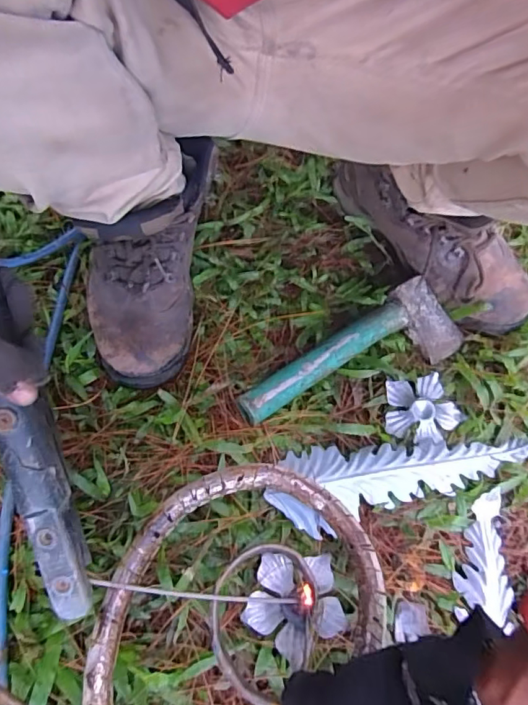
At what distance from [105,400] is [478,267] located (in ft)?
1.354

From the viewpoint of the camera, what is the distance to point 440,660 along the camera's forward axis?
22.5cm

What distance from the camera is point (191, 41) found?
1.048 ft

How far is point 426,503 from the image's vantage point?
0.481 metres

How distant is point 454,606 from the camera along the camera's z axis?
0.445m

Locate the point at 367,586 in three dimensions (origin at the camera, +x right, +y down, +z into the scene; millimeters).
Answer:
(74, 174, 377)

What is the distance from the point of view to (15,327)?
317 millimetres

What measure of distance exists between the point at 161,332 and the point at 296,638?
0.286 m

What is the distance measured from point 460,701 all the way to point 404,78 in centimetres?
33.9

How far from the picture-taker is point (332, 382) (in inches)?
21.06

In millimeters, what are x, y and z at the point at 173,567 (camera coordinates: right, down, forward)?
(-80, 185, 419)

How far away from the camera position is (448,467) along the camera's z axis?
49.5 cm

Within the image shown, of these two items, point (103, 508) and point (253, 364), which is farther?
point (253, 364)

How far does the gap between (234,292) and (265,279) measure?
45 mm

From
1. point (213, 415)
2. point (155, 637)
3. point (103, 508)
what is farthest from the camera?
point (213, 415)

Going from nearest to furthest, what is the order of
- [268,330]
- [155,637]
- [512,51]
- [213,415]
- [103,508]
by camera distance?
[512,51], [155,637], [103,508], [213,415], [268,330]

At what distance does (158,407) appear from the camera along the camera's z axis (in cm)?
48.5

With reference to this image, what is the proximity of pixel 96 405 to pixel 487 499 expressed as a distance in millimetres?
382

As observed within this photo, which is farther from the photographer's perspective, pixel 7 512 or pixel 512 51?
pixel 7 512

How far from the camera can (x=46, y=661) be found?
0.364 m

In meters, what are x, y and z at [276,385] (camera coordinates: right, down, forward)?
(0.008, 0.034, 0.495)

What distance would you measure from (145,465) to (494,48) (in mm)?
400

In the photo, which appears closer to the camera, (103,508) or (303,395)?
(103,508)
